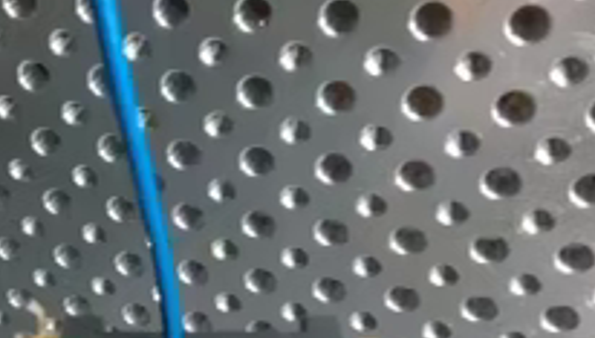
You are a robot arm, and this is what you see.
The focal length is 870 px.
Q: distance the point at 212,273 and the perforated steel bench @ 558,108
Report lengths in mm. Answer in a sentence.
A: Measured in 3D, the distance from the point at 212,273 to the perforated steel bench @ 558,108 is 104 mm.
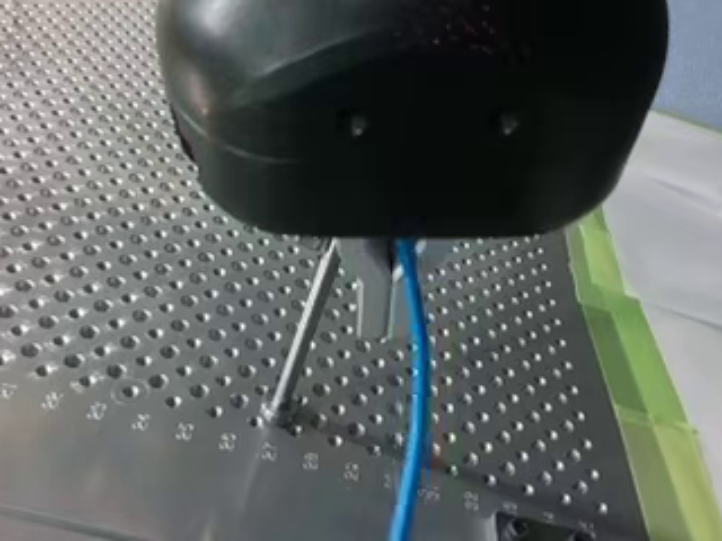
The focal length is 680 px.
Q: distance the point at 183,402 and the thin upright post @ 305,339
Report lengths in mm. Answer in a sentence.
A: Measured in 3D, the distance from the point at 183,402 to the thin upright post @ 305,339 is 71 mm.
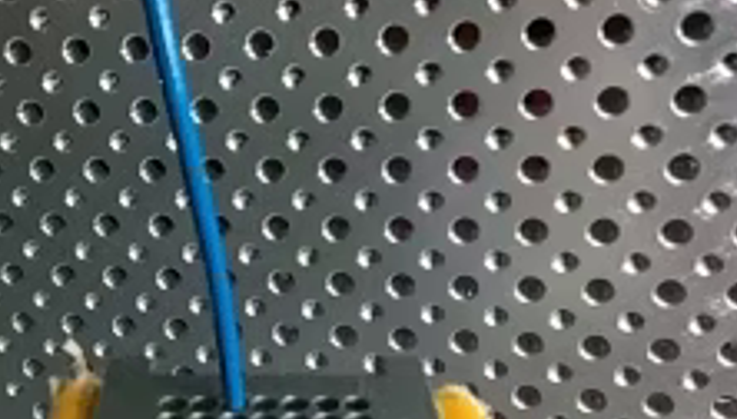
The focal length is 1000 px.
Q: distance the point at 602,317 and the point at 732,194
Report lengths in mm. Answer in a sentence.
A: Measured in 3D, the distance from the point at 602,317 to the point at 732,194 is 53 mm.
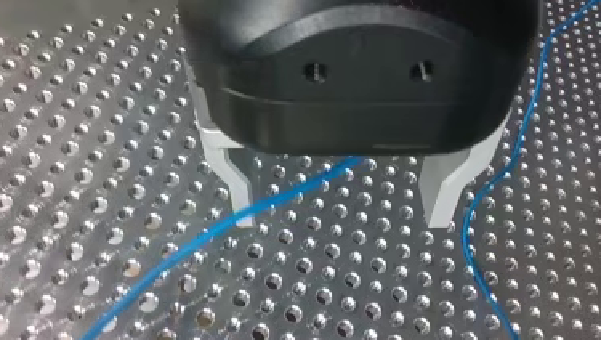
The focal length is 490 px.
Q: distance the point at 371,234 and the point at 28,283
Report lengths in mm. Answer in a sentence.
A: Measured in 3D, the distance from the point at 371,234 to the point at 28,283 is 180 mm.
